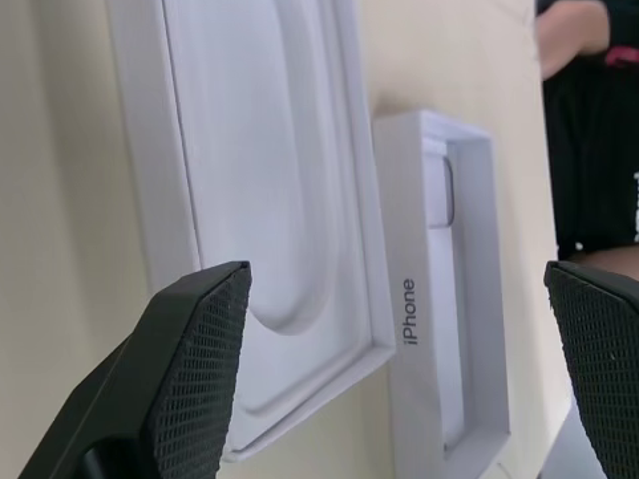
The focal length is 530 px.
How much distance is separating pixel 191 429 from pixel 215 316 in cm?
1.8

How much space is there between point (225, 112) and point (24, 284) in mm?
68

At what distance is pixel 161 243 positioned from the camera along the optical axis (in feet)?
0.448

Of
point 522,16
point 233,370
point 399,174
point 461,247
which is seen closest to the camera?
point 233,370

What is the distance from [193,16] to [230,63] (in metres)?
0.016

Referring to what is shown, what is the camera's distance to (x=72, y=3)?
0.122 meters

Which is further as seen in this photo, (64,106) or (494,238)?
(494,238)

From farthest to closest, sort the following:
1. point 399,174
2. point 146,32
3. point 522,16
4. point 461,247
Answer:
point 522,16 → point 461,247 → point 399,174 → point 146,32

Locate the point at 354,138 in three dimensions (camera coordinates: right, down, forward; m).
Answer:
(0.013, -0.039, 0.200)

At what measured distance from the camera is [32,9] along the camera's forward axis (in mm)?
115

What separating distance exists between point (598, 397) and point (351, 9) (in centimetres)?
15.9

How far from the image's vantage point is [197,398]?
0.239ft

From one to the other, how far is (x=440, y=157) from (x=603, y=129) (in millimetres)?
750

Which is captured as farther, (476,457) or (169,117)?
(476,457)

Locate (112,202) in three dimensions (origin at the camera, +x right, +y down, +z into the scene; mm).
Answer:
(-49, -9, 129)

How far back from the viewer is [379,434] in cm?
22.7

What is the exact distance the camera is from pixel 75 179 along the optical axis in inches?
4.81

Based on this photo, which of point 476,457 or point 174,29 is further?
point 476,457

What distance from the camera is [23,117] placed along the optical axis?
114 millimetres

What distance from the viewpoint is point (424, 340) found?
236mm

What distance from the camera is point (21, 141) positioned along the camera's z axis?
0.114 meters

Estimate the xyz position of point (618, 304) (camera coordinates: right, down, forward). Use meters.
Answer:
(0.043, 0.009, 0.073)

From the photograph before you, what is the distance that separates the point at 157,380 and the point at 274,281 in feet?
0.341
